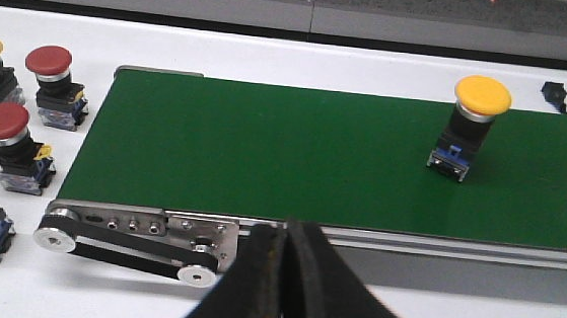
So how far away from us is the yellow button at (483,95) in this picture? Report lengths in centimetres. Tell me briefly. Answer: That's 33.8 centimeters.
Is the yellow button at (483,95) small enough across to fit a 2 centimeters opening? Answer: nope
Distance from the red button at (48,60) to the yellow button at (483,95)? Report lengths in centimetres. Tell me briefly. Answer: Around 35.4 centimeters.
